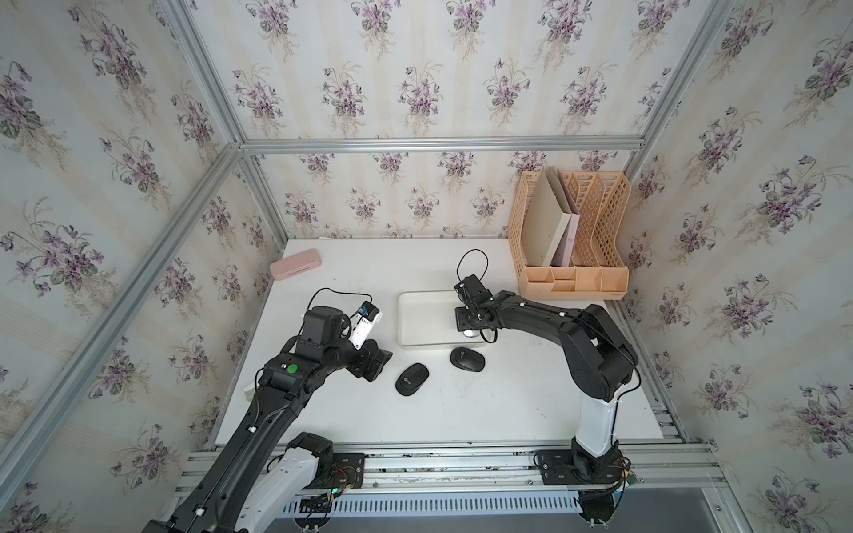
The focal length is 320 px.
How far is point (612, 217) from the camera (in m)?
1.099
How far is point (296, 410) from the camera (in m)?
0.498
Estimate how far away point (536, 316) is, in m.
0.600
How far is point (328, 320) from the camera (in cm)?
57.0
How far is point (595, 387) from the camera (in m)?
0.509
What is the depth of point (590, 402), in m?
0.561
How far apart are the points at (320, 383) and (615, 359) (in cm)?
48.3
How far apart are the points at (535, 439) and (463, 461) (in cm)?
18.6
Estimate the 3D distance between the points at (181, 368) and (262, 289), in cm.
39.6
